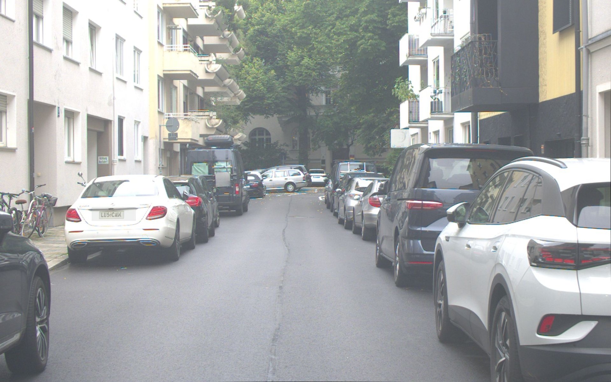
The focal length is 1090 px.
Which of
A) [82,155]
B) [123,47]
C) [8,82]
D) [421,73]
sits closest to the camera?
[8,82]

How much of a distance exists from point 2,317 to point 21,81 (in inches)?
708

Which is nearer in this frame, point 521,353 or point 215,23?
point 521,353

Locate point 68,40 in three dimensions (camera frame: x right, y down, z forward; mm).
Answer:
(-6149, -3823, 28592)

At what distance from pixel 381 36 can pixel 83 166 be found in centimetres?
2630

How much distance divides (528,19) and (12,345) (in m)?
18.8

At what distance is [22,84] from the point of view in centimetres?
2412

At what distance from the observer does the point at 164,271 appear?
55.9 feet

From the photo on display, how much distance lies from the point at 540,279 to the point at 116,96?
97.8 ft

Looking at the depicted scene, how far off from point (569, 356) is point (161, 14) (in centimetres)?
3938

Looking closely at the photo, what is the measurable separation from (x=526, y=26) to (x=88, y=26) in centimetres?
1309

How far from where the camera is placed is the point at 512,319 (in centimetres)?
666

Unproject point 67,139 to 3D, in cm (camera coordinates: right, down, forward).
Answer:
(-611, -121, 2829)

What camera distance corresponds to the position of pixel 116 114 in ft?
115

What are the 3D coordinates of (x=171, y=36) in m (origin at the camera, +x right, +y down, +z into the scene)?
(-5.69, -6.41, 46.77)

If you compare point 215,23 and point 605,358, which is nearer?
point 605,358

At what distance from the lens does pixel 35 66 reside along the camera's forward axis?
2526 cm

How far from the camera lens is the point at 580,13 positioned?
874 inches

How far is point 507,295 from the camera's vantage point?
7045 millimetres

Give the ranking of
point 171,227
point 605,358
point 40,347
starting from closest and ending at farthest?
point 605,358 → point 40,347 → point 171,227

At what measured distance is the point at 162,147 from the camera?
144ft

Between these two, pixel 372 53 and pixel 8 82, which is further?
pixel 372 53

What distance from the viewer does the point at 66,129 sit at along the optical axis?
2827cm
